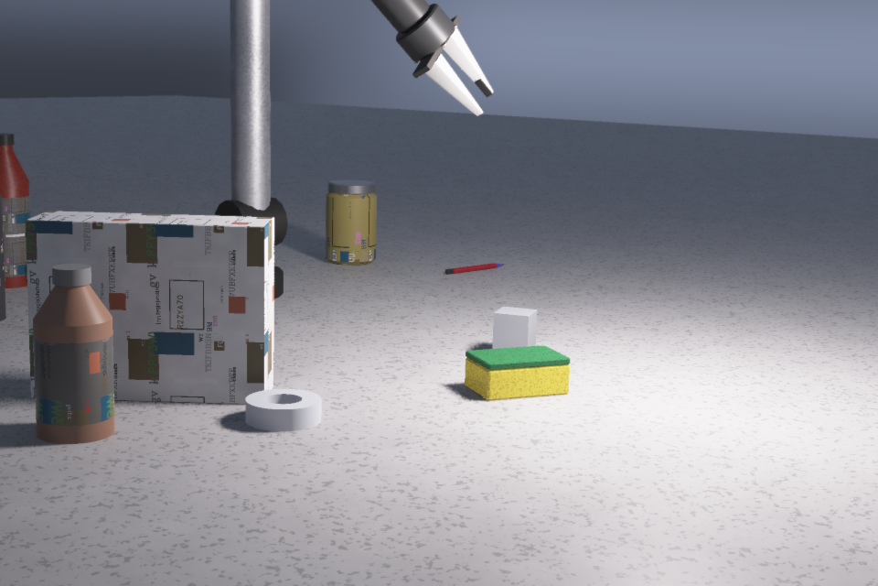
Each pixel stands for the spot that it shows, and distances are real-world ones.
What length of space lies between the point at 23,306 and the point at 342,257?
19.65 inches

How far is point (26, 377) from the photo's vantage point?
1199mm

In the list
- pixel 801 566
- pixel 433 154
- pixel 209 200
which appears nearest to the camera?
pixel 801 566

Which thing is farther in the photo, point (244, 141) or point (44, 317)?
point (244, 141)

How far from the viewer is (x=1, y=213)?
4.664ft

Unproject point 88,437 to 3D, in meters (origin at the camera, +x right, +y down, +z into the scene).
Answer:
(-0.279, 0.115, 1.010)

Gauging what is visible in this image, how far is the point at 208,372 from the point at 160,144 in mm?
2972

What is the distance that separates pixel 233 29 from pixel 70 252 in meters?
0.53

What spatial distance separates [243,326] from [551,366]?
0.942 feet

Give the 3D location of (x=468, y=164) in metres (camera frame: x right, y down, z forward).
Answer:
(0.084, -0.363, 3.586)

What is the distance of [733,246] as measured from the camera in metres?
2.17

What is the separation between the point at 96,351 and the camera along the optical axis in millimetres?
1003

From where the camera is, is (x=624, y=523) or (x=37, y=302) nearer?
(x=624, y=523)

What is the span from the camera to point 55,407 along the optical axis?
1001 mm

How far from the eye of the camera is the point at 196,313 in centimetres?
111.6

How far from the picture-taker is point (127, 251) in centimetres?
110.5

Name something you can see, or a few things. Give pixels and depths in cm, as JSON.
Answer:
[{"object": "block", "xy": [514, 328], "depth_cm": 132.3}]

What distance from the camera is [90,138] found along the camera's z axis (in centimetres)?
410.8
